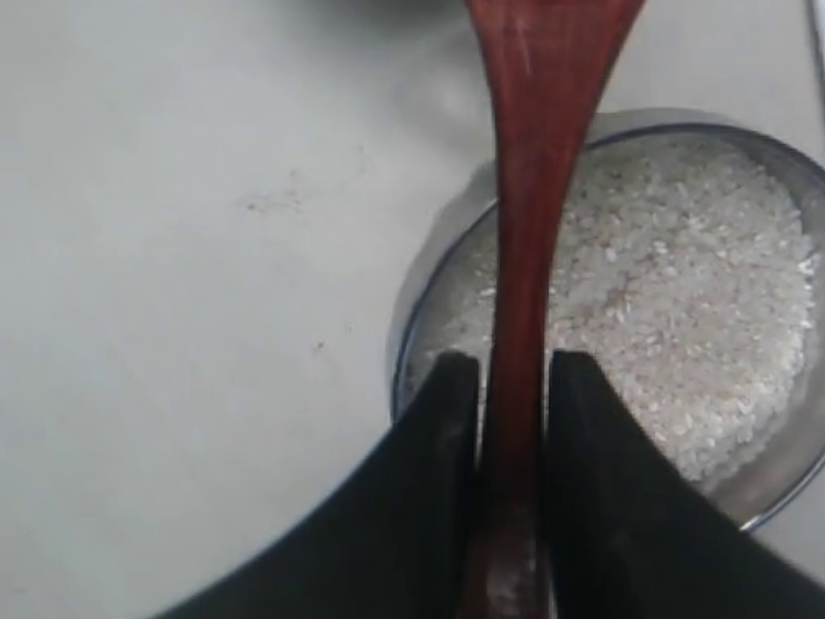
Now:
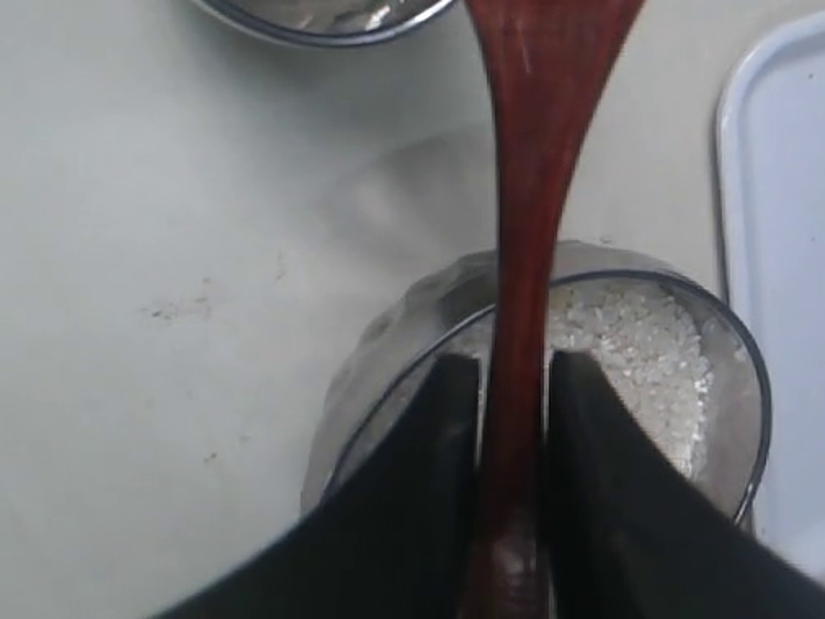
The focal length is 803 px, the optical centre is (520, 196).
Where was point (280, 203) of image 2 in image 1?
[351, 95]
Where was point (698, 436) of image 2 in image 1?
[808, 323]
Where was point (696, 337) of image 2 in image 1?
[795, 212]
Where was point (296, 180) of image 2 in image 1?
[365, 71]
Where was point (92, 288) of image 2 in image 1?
[185, 185]
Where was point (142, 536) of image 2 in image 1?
[257, 424]
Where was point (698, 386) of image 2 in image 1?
[803, 268]
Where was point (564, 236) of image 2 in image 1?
[648, 118]
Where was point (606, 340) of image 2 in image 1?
[694, 218]
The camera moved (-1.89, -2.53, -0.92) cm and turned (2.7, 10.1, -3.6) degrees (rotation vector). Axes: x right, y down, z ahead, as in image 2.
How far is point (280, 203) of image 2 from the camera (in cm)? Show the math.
In image 1: (351, 95)
Lens distortion: small
With the camera's turn undone = (351, 95) rotated by (-2.7, -10.1, 3.6) degrees = (203, 113)
Parallax in y = 113 - 203 = -90 px
Pixels from centre = 113 - 196 = -83 px
Depth = (focal length * move down - pixels from centre * move ahead) / parallax = (803 * (-2.53) - (-83) * (-0.92)) / (-90) = (-2031.59 - 76.36) / (-90) = -2107.95 / (-90) = 23.4 cm
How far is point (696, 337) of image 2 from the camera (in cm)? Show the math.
In image 1: (795, 212)
Lens distortion: small
With the camera's turn undone = (795, 212) rotated by (-2.7, -10.1, 3.6) degrees = (642, 261)
Parallax in y = 261 - 337 = -76 px
Pixels from centre = 261 - 196 = 65 px
Depth = (focal length * move down - pixels from centre * move ahead) / parallax = (803 * (-2.53) - 65 * (-0.92)) / (-76) = (-2031.59 - (-59.8)) / (-76) = -1971.79 / (-76) = 25.9 cm
